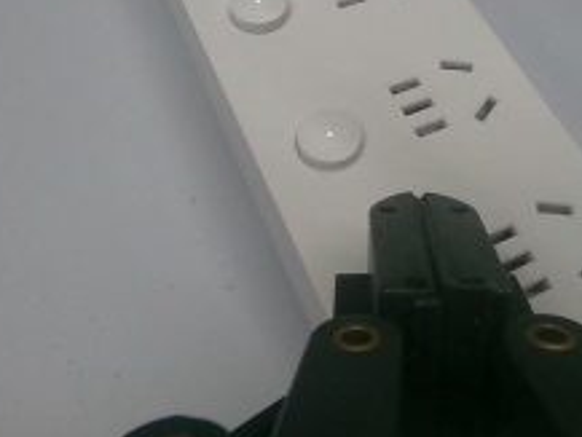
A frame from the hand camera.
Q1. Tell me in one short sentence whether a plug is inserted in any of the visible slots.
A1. No, none of the visible slots has a plug in it.

Q2. How far from the camera would you say the power strip near (x=419, y=87) is?
A2. In camera coordinates, the power strip near (x=419, y=87) has a depth of 132 millimetres.

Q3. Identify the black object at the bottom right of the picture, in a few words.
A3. A black robotic gripper

Q4. The spot at pixel (x=122, y=111) vs the spot at pixel (x=57, y=323): is the first one nearer the camera? Answer yes or no.
A4. No

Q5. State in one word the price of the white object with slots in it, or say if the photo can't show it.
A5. Unknown

